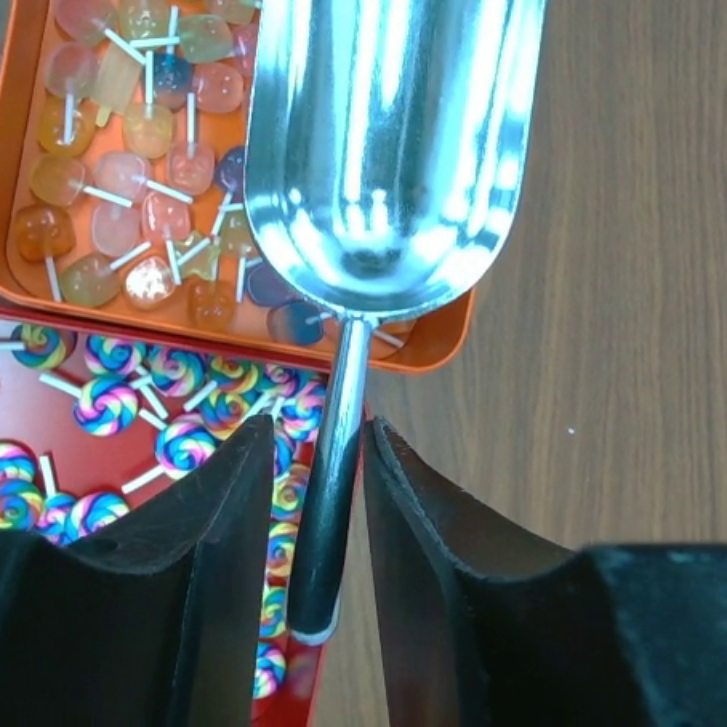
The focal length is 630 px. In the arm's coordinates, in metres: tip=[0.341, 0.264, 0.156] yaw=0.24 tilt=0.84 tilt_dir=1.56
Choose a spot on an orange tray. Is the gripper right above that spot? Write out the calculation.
Orange tray: pixel (434, 341)
Where the gripper would land: (316, 428)
Offset right in the image ≈ 0.079 m
Offset up in the image ≈ 0.013 m
Image right, in the arm's axes = (cos(yaw), sin(yaw)) = (cos(0.24), sin(0.24)) = (0.971, 0.238)
Image up, in the arm's axes = (-sin(yaw), cos(yaw)) = (-0.238, 0.971)
Move = offset right * image right + offset up * image up = 0.079 * (0.971, 0.238) + 0.013 * (-0.238, 0.971) = (0.074, 0.031) m
Target = tip + move = (0.341, 0.264) + (0.074, 0.031) = (0.415, 0.295) m
Distance to move = sqrt(0.074^2 + 0.031^2) = 0.080 m
Lined up (within 0.02 m)? 0.080 >= 0.02, so no
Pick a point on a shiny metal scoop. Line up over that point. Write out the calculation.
Shiny metal scoop: pixel (396, 63)
Where the gripper would land: (316, 428)
Offset right in the image ≈ 0.013 m
Offset up in the image ≈ 0.080 m
Image right, in the arm's axes = (cos(yaw), sin(yaw)) = (cos(0.24), sin(0.24)) = (0.971, 0.238)
Image up, in the arm's axes = (-sin(yaw), cos(yaw)) = (-0.238, 0.971)
Move = offset right * image right + offset up * image up = 0.013 * (0.971, 0.238) + 0.080 * (-0.238, 0.971) = (-0.006, 0.081) m
Target = tip + move = (0.341, 0.264) + (-0.006, 0.081) = (0.335, 0.345) m
Distance to move = sqrt((-0.006)^2 + 0.081^2) = 0.081 m
Lined up already (within 0.02 m)? 0.081 >= 0.02, so no
